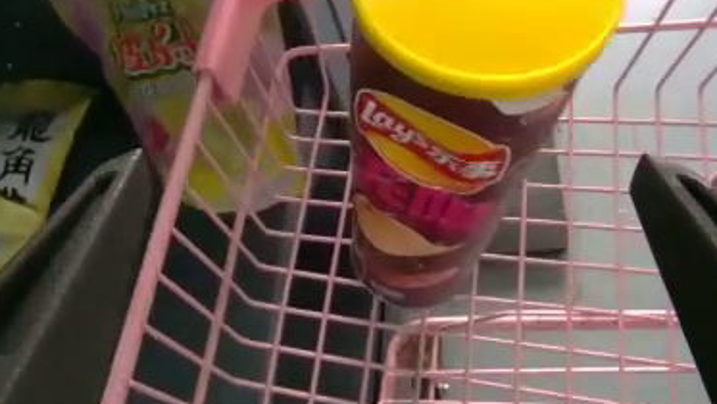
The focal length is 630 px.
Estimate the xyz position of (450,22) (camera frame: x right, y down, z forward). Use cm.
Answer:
(2.4, -4.7, 16.7)

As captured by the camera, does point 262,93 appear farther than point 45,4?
No

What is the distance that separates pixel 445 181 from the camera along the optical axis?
0.207m

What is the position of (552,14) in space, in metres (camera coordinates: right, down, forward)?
(0.052, -0.050, 0.171)

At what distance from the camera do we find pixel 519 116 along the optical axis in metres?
0.175

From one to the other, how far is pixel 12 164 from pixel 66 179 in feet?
0.159

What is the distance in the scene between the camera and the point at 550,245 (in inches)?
37.11

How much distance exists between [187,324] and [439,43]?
0.356 meters

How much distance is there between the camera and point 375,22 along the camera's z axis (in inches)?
6.52

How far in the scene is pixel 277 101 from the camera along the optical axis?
0.411 meters

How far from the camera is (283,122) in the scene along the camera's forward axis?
0.426 meters

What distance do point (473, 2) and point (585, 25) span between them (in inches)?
1.19

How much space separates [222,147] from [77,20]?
0.126 metres

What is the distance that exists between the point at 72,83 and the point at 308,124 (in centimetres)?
26.7

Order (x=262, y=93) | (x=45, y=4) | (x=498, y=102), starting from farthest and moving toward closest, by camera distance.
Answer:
(x=45, y=4) → (x=262, y=93) → (x=498, y=102)

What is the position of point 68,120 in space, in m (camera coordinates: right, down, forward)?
(-0.254, -0.071, 0.545)

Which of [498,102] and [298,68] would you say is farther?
[298,68]

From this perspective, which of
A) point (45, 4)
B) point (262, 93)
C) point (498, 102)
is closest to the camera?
point (498, 102)

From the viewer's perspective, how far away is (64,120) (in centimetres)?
54.4

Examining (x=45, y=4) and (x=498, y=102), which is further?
(x=45, y=4)

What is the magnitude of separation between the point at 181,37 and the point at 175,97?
0.045 metres

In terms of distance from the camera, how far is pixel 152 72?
411 millimetres

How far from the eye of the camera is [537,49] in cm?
16.6
